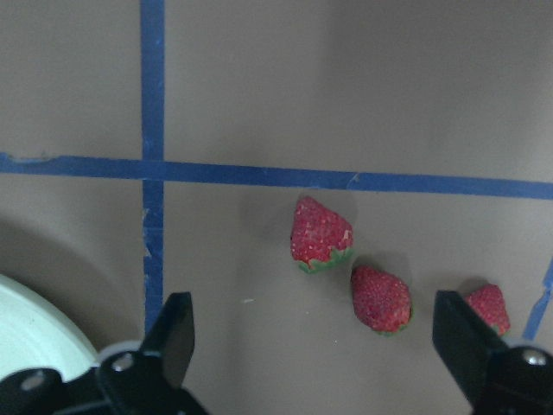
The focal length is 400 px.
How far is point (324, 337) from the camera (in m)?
0.24
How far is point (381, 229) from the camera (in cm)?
22.0
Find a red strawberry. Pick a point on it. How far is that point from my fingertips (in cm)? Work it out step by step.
Where the fingertips would meet: pixel (312, 304), depth ≈ 15.9 cm
Red strawberry: pixel (321, 238), depth ≈ 18.8 cm
Forward = object depth - fingertip depth = 18.8 - 15.9 = 2.9 cm
Right of the fingertips ≈ 0.7 cm
Down from the fingertips ≈ -2.4 cm
Straight-line distance = √(forward² + right² + down²) = √(2.9² + 0.7² + (-2.4)²) = 3.8 cm
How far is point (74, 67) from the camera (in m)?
0.17
